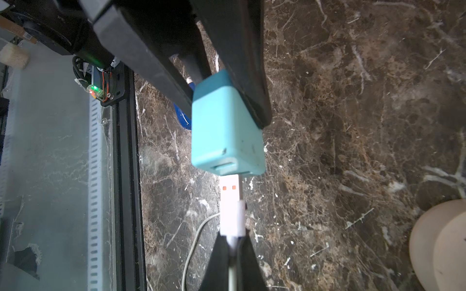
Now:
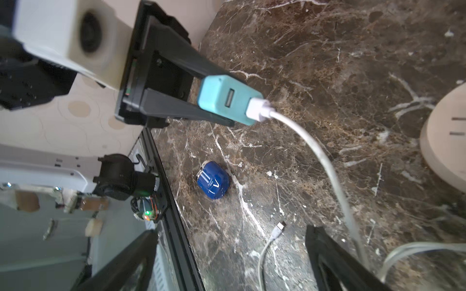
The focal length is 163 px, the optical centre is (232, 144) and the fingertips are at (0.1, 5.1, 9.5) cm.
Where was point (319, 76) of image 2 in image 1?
[389, 70]
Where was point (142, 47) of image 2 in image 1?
out of view
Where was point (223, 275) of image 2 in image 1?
[165, 201]
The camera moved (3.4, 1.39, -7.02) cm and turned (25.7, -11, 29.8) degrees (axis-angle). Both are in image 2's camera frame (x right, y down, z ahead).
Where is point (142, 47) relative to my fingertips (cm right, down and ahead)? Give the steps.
Same point in image 1: out of view, so can't triangulate
Estimated depth ≈ 13.9 cm
Right of the camera ≈ -7.7 cm
Down from the camera ≈ -7.8 cm
Offset = (right, down, depth) − fingertips = (-7.7, -7.8, 13.9) − (0.1, 5.1, 9.5) = (-7.8, -12.9, 4.4) cm
Between the fingers? no
